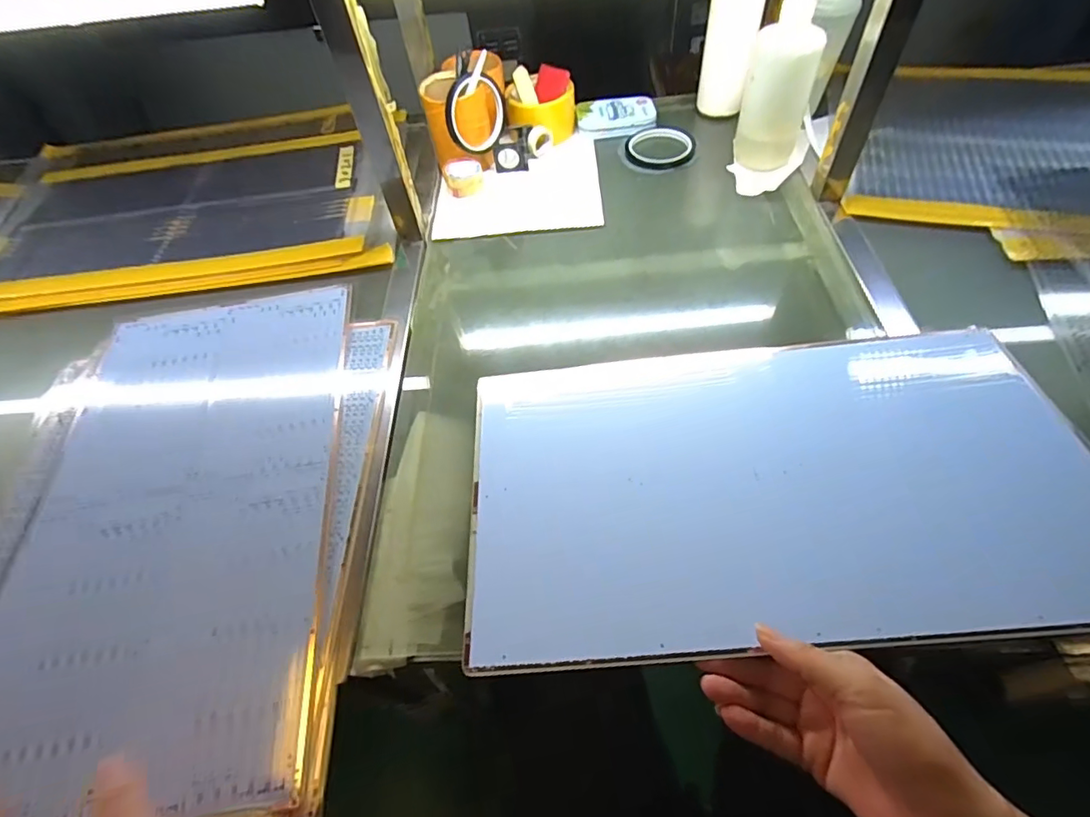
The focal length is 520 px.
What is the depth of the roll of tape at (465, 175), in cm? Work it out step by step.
Edge pixels: (442, 176), (483, 176)
Actual size ≈ 5.4 cm
Size in the image = 483 - 442 = 41 px
Distance = focal length * actual size / size in the image = 520 * 5.4 / 41 = 68.5 cm
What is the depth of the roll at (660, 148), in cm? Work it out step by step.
Edge pixels: (624, 147), (695, 147)
Actual size ≈ 9.7 cm
Size in the image = 695 - 624 = 71 px
Distance = focal length * actual size / size in the image = 520 * 9.7 / 71 = 71.0 cm
